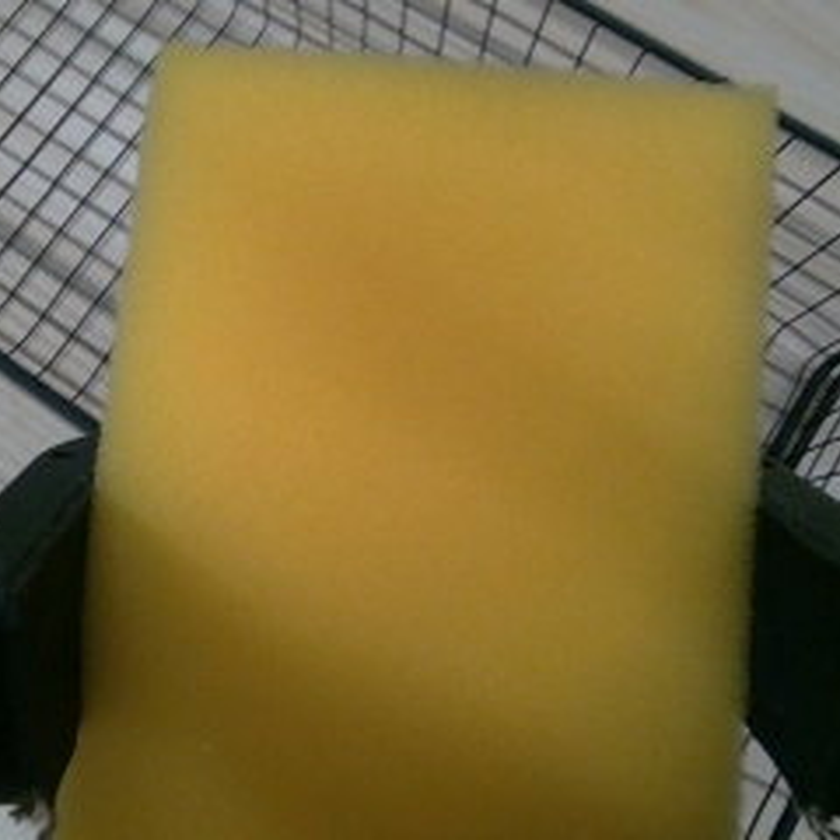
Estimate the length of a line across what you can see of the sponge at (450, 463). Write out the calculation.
True size ≈ 6.0 cm
Edges: (103, 440), (752, 483)
Apparent size = √((752 − 103)² + (483 − 440)²) = 650 px
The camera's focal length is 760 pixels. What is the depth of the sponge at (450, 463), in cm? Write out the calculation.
Depth = focal length × true size ÷ apparent size = 760 × 6.0 ÷ 650 = 7.0 cm
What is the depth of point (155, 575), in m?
0.07
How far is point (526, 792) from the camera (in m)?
0.07
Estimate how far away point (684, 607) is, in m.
0.07
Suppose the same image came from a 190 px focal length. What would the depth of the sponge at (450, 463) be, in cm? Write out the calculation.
Depth = focal length × true size ÷ apparent size = 190 × 6.0 ÷ 650 = 1.8 cm
